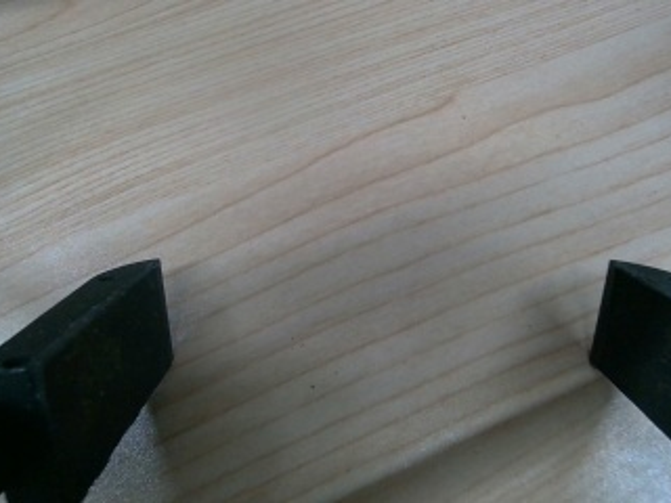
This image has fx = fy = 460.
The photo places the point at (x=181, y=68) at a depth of 13.9 centimeters.
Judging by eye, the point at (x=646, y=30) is 15.0 centimeters from the camera.
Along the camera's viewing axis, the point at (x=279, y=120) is 13.1 centimeters out.
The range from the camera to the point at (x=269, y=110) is 13.3 centimeters.
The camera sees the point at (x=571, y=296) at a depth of 10.8 centimeters.
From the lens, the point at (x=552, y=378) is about 10.0 centimeters away.
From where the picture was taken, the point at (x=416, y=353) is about 10.2 centimeters away.
